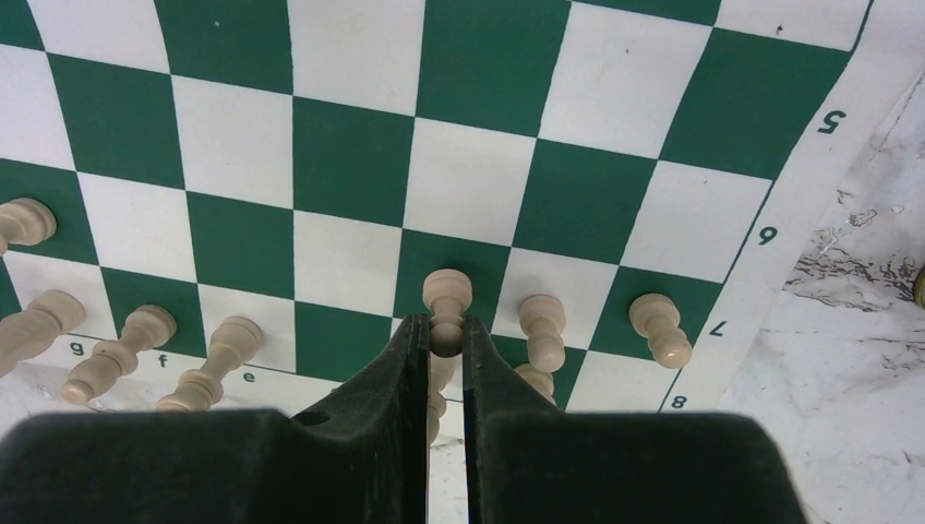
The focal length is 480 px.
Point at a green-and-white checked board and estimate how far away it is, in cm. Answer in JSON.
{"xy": [280, 153], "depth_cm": 14.8}
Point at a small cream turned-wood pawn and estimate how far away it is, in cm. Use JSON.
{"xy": [653, 310], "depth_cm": 15.9}
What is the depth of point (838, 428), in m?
0.190
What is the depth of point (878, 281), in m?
0.157
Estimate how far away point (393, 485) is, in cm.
6.1
